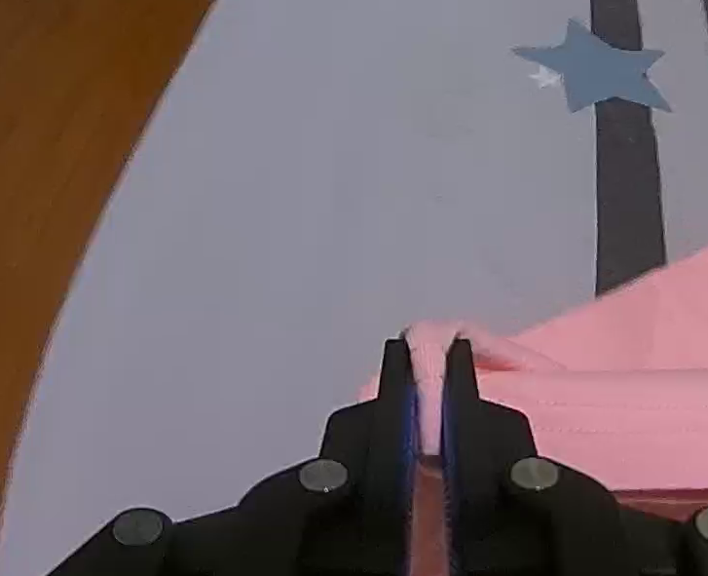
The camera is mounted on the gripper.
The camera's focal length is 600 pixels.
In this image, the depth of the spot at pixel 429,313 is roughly 25.6 cm.
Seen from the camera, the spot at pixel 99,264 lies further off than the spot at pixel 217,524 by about 21.3 cm.
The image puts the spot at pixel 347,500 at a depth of 7.9 cm.
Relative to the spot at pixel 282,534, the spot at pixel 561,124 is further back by 22.9 cm.
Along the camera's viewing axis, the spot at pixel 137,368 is 26.1 cm out.
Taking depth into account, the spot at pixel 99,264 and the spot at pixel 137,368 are 6.4 cm apart.
